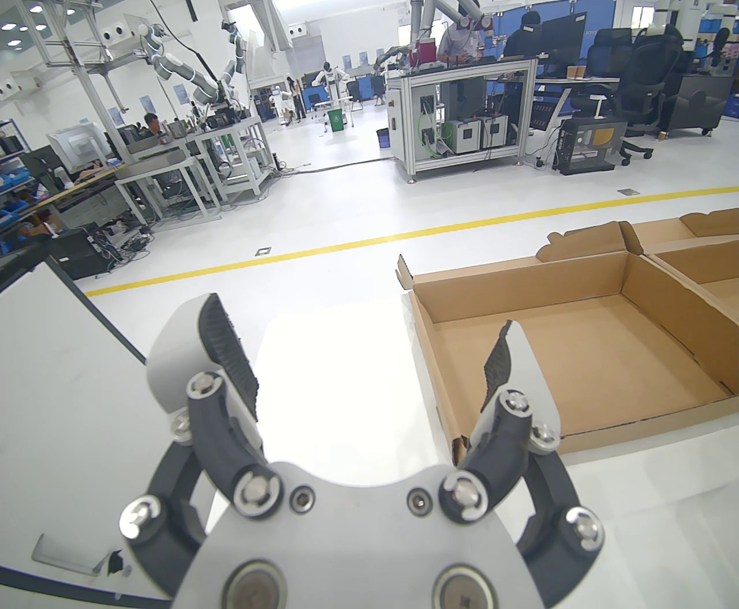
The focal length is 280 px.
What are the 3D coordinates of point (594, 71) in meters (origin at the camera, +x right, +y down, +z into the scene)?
(2.864, -2.901, 3.022)

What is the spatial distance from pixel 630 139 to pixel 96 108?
5.953 m

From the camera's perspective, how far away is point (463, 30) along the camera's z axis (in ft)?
9.050

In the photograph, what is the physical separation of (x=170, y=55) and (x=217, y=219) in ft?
5.100

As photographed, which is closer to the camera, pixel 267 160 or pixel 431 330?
pixel 431 330

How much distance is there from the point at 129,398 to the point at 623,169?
366.9 cm

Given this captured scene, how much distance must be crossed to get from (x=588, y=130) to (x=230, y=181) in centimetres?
376.7

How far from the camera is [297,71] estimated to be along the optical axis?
5.537 metres

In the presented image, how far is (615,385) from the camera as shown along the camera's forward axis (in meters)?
0.290

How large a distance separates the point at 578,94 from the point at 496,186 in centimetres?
141.4

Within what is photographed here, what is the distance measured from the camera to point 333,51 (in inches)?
197.28

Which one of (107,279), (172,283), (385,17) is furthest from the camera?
(385,17)

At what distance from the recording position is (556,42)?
215.2 cm

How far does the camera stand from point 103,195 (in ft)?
9.457

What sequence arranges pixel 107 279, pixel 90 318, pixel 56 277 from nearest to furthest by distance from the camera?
pixel 56 277, pixel 90 318, pixel 107 279

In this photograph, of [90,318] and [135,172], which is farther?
[135,172]

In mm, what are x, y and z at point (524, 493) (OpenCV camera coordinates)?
(146, 164, 235)

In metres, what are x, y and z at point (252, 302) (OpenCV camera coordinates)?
(-0.686, -0.037, 1.753)

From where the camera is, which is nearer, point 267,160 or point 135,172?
point 135,172

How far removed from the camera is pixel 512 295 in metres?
0.397

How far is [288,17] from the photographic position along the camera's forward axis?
473.2 centimetres

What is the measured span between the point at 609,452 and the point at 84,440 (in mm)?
680

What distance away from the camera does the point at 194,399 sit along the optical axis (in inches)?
3.01
